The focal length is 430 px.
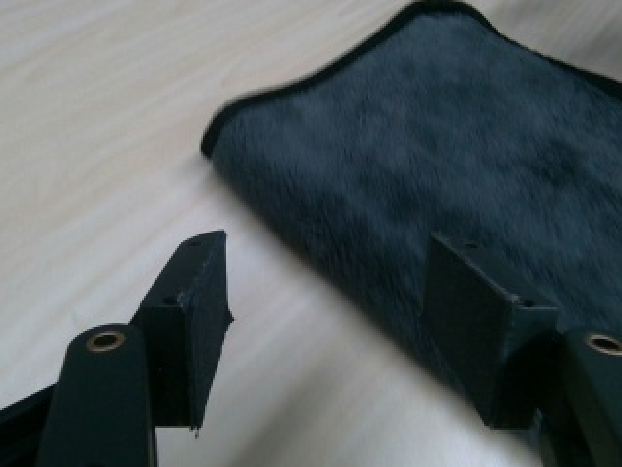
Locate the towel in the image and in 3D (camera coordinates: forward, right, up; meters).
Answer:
(500, 184), at (0.191, 0.083, 0.022)

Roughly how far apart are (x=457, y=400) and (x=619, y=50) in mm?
267

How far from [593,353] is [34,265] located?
173mm

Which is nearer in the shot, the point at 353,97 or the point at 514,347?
the point at 514,347

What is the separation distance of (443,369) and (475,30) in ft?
0.681

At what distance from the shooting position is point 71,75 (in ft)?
0.707

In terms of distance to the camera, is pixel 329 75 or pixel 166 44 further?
pixel 166 44

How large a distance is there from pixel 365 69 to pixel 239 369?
6.42 inches

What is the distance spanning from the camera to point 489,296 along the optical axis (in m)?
0.078

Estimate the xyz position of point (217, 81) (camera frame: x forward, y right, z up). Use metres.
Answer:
(0.225, -0.050, 0.081)

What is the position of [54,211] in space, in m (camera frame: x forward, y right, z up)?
(0.170, -0.106, 0.009)

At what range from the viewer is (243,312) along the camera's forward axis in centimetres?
15.7

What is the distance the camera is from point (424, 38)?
248 mm

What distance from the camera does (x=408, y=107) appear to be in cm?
21.3

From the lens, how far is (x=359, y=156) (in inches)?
7.45

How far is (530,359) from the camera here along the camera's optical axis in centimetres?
7.4

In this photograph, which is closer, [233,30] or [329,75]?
[329,75]

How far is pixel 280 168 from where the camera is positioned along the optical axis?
17.3 centimetres
